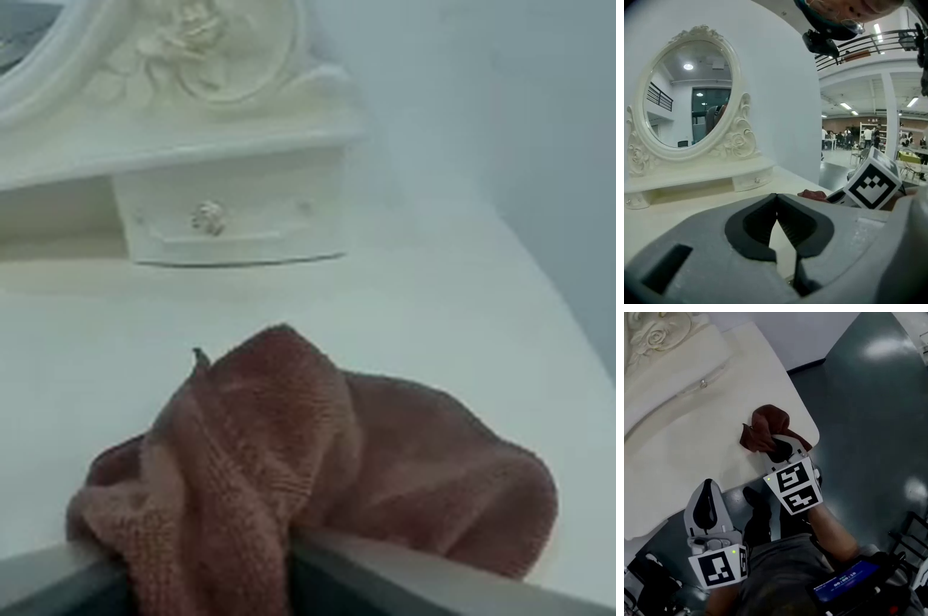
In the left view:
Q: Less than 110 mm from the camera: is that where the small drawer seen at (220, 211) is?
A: No.
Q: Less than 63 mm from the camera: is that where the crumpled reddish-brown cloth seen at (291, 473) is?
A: No.
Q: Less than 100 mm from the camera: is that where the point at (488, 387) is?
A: No.
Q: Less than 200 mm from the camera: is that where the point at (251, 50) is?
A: No.
